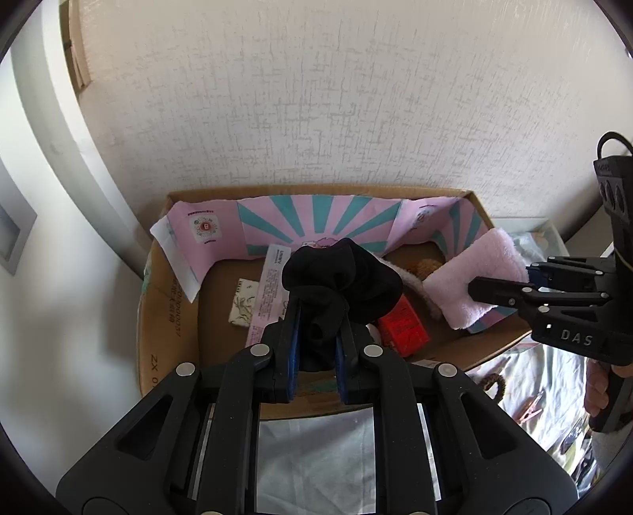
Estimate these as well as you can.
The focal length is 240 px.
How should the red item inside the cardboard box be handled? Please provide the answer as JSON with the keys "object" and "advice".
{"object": "red item", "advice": "Grip it gently by its sides and lift it slowly to avoid crushing it."}
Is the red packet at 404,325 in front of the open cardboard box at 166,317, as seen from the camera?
no
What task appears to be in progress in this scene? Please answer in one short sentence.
Small items are being moved into or out of a cardboard box with grippers.
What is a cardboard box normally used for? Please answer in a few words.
Storing or shipping items
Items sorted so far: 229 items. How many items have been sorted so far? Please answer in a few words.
229 items
